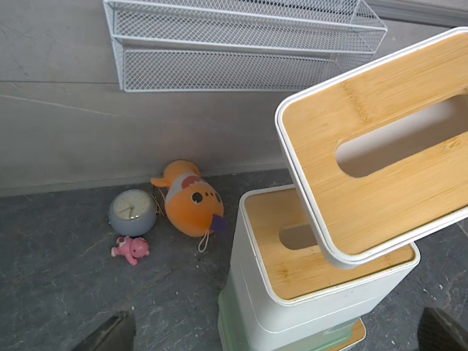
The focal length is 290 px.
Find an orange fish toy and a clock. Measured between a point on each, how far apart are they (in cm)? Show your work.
Orange fish toy: at (193, 205), depth: about 55.3 cm
Clock: at (133, 206), depth: about 57.6 cm
Offset in the image plane: about 12.7 cm
Depth offset = 57.6 - 55.3 = 2.3 cm
Total distance = sqrt(offset in the image plane^2 + depth offset^2) = sqrt(12.7^2 + 2.3^2) = 12.9 cm
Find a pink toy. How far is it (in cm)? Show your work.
Pixel: (133, 248)
Edges: (117, 242), (146, 255)
Size in pixels = sqrt((146 - 117)^2 + (255 - 242)^2) = 32 px
Physical size: about 5.8 cm
Depth = focal length * physical size / size in pixels = 290 * 5.8 / 32 = 52.6 cm
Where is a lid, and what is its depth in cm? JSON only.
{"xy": [373, 210], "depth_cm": 18.8}
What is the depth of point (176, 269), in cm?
56.1
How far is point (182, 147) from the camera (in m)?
0.70
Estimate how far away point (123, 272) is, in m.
0.54
